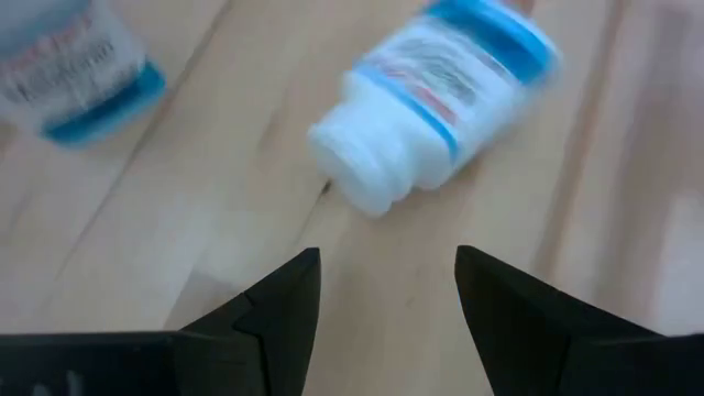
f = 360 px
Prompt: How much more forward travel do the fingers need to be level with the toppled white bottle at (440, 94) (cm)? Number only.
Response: 2.2

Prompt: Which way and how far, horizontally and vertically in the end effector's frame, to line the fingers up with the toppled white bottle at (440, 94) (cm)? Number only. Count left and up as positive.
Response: (-1.7, 4.9)

